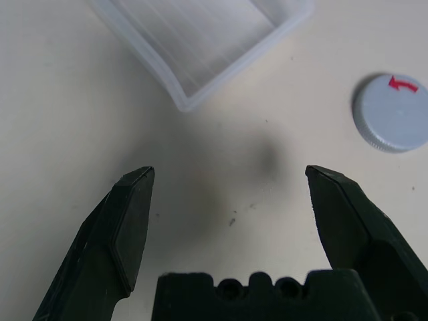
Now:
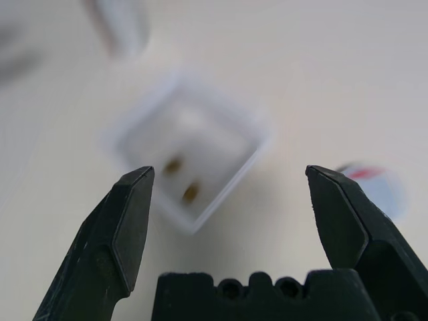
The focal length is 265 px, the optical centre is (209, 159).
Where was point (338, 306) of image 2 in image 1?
on the gripper
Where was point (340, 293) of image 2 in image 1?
on the gripper
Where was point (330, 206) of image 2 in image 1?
on the gripper
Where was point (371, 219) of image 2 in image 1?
on the gripper
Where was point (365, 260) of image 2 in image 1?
on the gripper
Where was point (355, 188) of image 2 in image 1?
on the gripper
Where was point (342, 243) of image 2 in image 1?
on the gripper
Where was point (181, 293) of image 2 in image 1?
on the gripper
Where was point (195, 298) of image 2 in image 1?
on the gripper
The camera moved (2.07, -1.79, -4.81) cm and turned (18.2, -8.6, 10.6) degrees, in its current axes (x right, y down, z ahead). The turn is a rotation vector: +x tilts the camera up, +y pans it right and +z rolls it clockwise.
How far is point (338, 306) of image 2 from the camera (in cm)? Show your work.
In image 1: it moves with the camera, so can't triangulate
Depth by eye: about 5.5 cm
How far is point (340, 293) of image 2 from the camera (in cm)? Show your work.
In image 1: it moves with the camera, so can't triangulate
Depth by eye: about 5.7 cm
